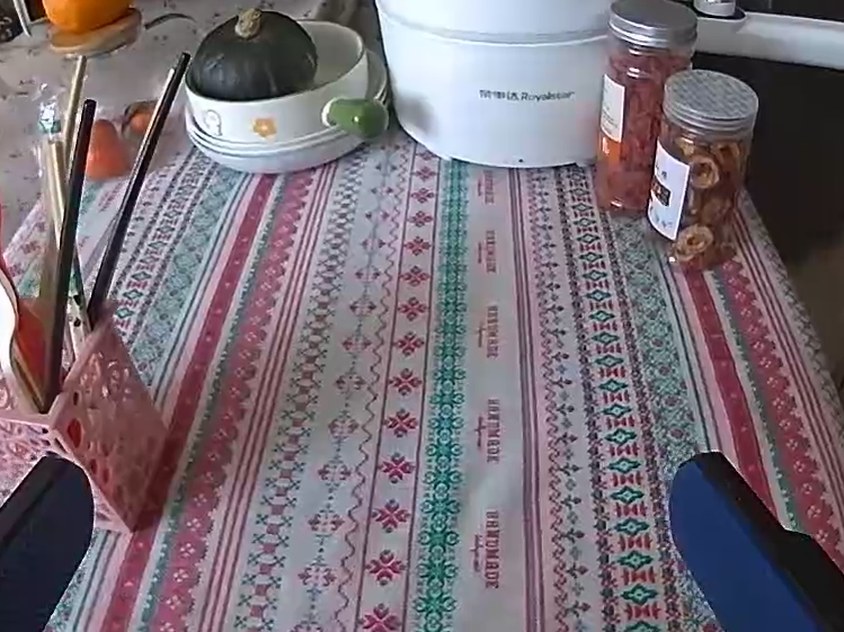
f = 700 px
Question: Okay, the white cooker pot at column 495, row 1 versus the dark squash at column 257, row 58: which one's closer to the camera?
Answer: That would be the white cooker pot.

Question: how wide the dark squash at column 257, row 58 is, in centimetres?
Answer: Around 9.5 cm, I'd say.

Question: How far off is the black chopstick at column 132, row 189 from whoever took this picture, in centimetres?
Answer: About 27.3 cm from the camera.

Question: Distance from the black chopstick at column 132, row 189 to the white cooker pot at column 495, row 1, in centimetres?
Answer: My estimate is 26.1 cm.

